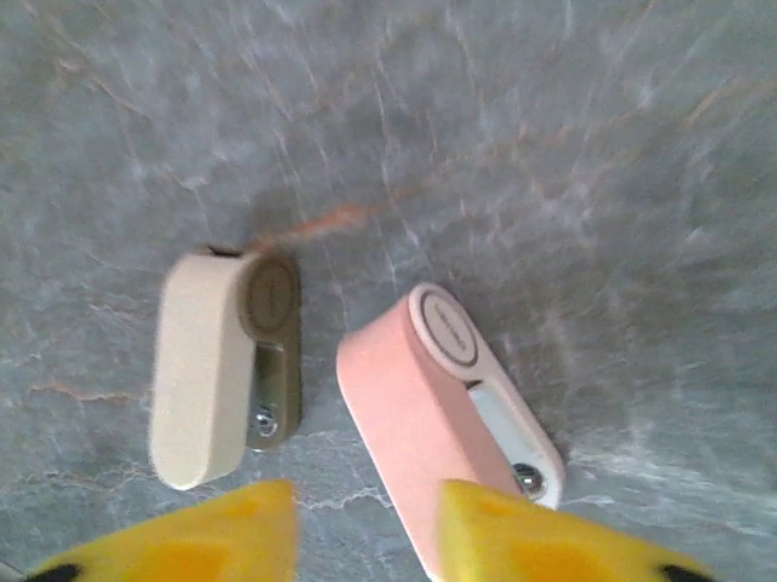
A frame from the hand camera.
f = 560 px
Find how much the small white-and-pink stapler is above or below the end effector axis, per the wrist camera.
up by 0.2 centimeters
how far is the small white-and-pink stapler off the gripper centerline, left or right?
right by 1.4 centimeters
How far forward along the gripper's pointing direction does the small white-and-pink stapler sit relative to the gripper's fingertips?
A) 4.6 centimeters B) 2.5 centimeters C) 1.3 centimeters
B
